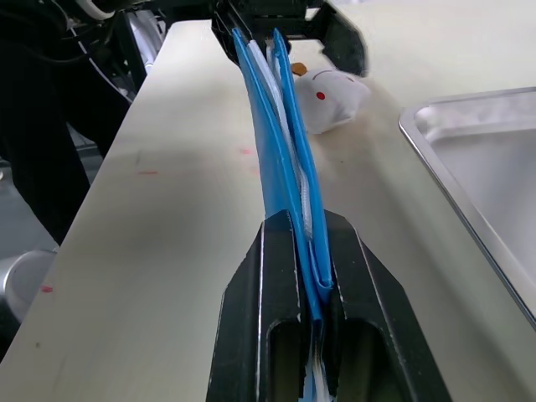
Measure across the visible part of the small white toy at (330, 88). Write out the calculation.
Actual size ≈ 4.6 cm
Edges: (322, 69), (344, 123)
Size in pixels = √((344 - 322)² + (123 - 69)²) = 58 px
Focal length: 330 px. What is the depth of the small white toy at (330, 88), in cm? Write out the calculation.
Distance = focal length × actual size / size in pixels = 330 × 4.6 / 58 = 26.2 cm
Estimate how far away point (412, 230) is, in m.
0.195
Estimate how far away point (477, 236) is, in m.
0.173
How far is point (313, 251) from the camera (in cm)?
7.0
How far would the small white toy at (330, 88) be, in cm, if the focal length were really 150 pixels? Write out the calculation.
Distance = focal length × actual size / size in pixels = 150 × 4.6 / 58 = 11.9 cm
